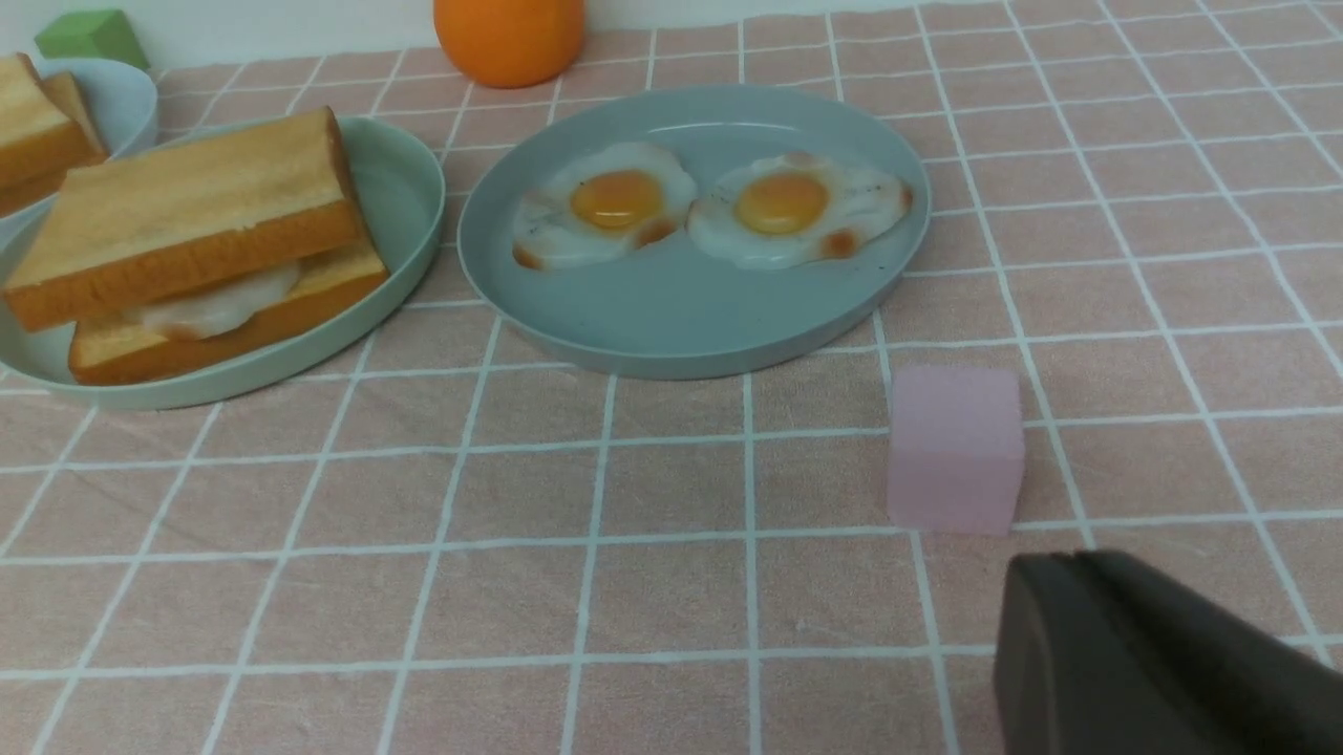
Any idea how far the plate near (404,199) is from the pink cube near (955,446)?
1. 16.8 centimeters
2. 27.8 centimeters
2. 27.8 centimeters
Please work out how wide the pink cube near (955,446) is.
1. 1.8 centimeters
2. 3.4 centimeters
2. 3.4 centimeters
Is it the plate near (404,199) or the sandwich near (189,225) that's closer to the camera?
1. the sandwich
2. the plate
1. the sandwich
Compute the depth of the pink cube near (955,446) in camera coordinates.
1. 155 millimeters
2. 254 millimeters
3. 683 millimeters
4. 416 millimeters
2. 254 millimeters
